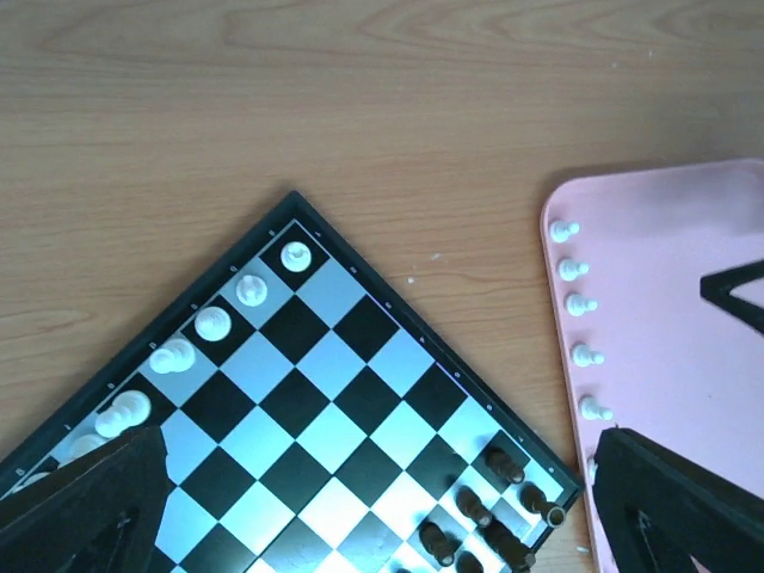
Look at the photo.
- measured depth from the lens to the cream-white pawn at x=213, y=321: 26.8 cm.
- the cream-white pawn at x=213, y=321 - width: 2.0 cm.
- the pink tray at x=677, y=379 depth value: 35.6 cm.
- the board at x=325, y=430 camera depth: 28.6 cm.
